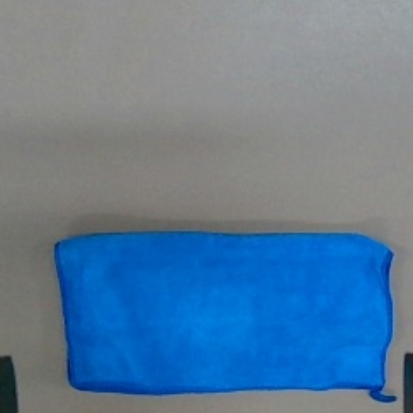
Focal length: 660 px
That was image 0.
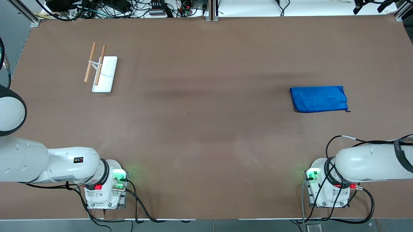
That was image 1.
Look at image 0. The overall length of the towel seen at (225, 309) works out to 29.6 centimetres.
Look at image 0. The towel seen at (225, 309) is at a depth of 59.3 centimetres.
